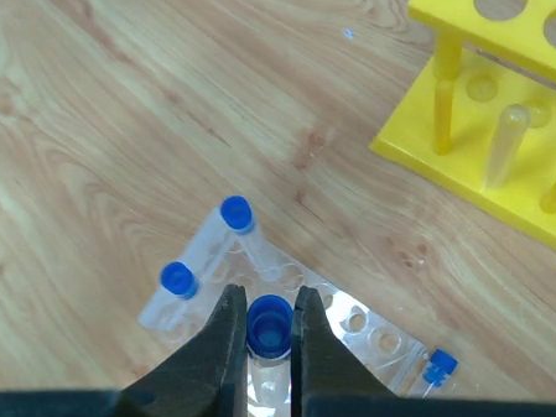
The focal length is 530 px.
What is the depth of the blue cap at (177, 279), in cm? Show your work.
Real size ≈ 1.8 cm
Opposite edges: (163, 268), (196, 293)
Size in the image = √((196 - 163)² + (293 - 268)²) = 41 px
Depth = focal length · real size / size in the image = 530 · 1.8 / 41 = 23.3 cm
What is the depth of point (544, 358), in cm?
26.9
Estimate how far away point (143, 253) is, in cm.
33.3
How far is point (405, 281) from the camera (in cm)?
29.4
